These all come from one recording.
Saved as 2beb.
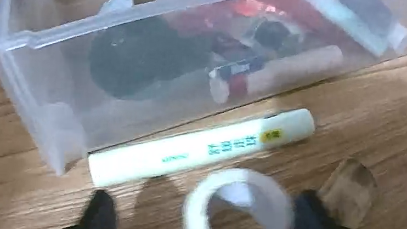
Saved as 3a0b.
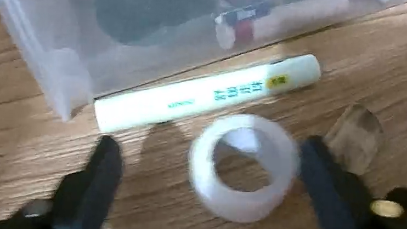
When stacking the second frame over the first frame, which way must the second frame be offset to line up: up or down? down
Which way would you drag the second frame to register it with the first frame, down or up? down
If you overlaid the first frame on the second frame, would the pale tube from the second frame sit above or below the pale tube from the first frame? above
